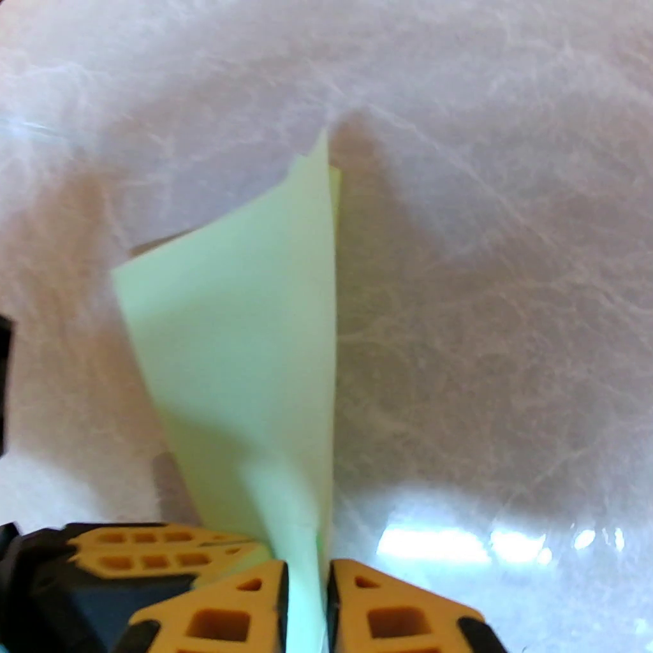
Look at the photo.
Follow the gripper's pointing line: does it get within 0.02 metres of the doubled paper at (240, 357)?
no

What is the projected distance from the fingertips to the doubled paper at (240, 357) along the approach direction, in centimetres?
6.2

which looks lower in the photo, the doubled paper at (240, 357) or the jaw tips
the jaw tips

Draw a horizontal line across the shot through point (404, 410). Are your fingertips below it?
yes

